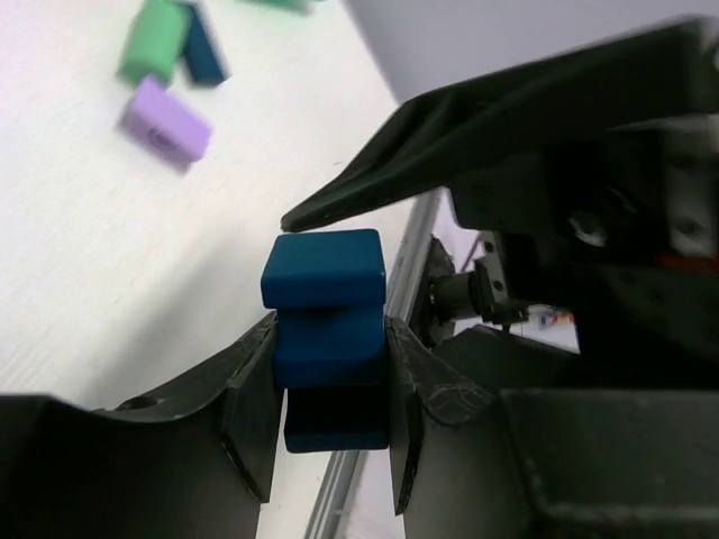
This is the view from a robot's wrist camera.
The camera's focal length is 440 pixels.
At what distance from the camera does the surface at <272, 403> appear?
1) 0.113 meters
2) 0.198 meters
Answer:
1
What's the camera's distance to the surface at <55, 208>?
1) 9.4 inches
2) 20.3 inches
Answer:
1
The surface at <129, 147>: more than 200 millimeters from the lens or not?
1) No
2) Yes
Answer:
2
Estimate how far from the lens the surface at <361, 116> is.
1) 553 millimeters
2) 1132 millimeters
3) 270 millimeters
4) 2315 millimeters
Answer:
1
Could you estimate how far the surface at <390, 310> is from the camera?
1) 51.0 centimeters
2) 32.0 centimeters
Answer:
1
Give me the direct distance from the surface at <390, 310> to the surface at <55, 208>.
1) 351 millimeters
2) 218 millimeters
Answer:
1
